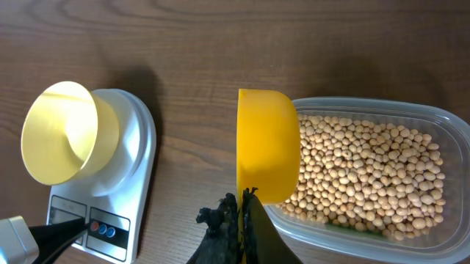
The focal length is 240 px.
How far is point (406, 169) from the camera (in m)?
0.19
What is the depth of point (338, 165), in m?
0.20
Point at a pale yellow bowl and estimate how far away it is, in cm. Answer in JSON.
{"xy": [70, 127], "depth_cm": 31.6}
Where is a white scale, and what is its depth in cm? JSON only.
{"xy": [101, 198], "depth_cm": 30.9}
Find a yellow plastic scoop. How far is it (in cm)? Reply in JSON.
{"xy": [268, 134], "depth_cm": 11.1}
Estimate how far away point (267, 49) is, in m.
0.30
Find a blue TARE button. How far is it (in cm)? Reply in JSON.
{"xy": [111, 231], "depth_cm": 30.0}
